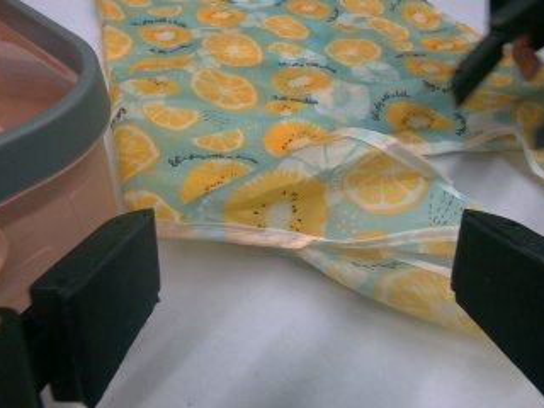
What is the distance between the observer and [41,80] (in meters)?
0.15

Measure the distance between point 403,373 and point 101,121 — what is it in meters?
0.15

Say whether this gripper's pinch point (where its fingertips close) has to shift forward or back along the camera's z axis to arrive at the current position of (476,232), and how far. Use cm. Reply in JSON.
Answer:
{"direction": "back", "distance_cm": 2.7}

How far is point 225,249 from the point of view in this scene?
7.23 inches

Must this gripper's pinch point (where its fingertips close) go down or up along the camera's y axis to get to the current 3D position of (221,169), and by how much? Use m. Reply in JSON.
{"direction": "up", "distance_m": 0.028}

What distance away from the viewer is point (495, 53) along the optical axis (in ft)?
0.71

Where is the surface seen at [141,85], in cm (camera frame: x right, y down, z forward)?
(-9.0, -8.2, 25.5)

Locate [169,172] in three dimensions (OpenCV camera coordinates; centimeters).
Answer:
(-5.9, -1.8, 21.0)

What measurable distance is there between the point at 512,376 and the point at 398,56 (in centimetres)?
27.4

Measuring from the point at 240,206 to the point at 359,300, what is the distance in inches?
2.86

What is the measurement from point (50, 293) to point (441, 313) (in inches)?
5.98

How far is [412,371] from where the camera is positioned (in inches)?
6.03

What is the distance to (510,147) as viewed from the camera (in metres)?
0.26

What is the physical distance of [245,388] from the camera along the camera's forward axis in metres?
0.14

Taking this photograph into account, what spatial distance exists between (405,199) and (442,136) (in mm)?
99

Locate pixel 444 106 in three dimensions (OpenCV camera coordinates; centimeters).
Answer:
(13.4, -7.6, 28.5)

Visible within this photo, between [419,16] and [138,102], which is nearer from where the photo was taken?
[138,102]

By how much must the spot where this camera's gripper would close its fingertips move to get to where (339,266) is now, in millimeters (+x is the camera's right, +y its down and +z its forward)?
(21, 21, 58)

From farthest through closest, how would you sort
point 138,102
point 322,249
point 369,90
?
point 369,90
point 138,102
point 322,249

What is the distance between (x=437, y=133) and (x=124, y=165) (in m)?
0.21

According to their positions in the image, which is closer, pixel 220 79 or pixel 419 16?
pixel 220 79

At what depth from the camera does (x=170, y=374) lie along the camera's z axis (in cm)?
14.3

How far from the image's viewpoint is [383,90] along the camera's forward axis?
0.29 metres

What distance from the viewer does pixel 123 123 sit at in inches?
8.98

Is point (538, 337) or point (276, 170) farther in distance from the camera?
point (276, 170)

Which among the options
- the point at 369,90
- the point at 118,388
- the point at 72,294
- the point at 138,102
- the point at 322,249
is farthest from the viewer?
the point at 369,90

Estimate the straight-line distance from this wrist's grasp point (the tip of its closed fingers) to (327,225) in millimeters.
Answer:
75
